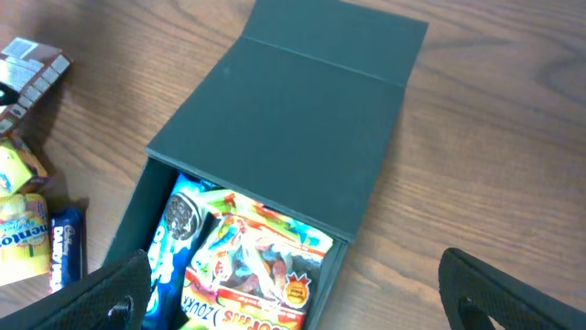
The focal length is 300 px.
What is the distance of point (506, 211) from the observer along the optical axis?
0.288 m

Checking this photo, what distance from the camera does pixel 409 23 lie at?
32.7cm

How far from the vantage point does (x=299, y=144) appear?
27.6 centimetres

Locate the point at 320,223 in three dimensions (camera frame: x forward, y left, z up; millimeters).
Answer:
(236, -24, -47)

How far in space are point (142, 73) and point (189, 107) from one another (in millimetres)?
130

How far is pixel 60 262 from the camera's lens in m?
0.336

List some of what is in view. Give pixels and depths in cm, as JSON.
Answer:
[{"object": "lid", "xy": [302, 109], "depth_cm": 29.8}, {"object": "Haribo bag", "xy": [256, 266], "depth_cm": 29.6}]

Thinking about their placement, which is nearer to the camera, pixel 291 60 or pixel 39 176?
pixel 291 60

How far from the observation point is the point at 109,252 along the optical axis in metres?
0.268

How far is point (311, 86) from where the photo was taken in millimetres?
315

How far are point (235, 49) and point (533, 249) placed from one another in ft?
1.212

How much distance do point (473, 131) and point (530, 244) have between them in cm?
11.9

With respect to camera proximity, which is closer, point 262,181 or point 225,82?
point 262,181

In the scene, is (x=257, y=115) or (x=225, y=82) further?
(x=225, y=82)

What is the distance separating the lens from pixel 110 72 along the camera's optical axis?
1.254ft

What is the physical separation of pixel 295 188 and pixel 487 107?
220 mm

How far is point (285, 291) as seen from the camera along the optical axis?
0.291m

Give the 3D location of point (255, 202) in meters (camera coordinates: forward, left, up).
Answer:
(0.301, 0.036, -0.039)
